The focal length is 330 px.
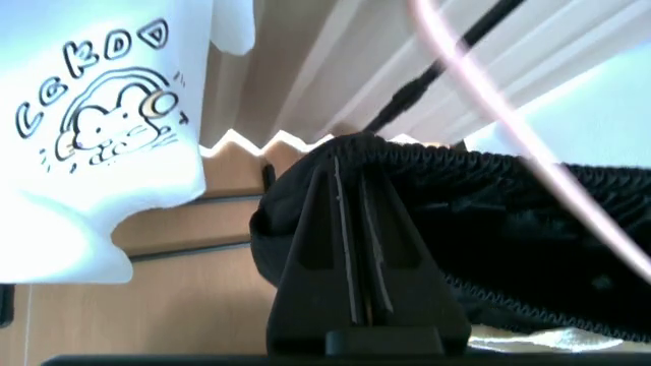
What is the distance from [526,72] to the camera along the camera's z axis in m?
1.028

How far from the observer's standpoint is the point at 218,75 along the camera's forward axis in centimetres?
78.3

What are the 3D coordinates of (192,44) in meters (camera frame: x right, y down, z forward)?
(-0.162, -0.171, 0.408)

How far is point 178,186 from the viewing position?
690mm

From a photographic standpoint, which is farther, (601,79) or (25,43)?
(601,79)

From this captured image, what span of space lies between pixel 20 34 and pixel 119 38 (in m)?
0.086

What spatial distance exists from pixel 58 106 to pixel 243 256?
0.908 meters

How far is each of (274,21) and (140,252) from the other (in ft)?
2.605

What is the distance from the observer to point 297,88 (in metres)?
0.880

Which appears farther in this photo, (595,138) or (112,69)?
(595,138)

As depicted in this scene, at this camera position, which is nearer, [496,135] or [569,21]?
[569,21]

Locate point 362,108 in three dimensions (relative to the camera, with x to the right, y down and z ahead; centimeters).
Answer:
(12.1, -23.3, 104.0)

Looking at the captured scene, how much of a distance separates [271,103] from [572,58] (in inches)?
35.71

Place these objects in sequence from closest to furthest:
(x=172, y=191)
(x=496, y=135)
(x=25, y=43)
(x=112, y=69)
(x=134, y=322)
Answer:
(x=25, y=43)
(x=112, y=69)
(x=172, y=191)
(x=134, y=322)
(x=496, y=135)

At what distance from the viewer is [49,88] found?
0.954 feet

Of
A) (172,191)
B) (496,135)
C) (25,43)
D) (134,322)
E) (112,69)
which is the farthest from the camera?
(496,135)

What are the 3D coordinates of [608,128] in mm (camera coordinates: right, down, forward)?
(911, -172, 1056)

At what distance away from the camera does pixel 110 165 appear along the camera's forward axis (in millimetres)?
480

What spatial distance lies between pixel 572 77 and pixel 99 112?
4.368 feet

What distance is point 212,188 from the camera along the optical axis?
3.672 feet

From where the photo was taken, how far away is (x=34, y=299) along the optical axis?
918 millimetres

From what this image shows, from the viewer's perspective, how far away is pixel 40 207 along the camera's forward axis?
36.8 centimetres

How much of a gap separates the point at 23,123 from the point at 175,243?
0.833 m
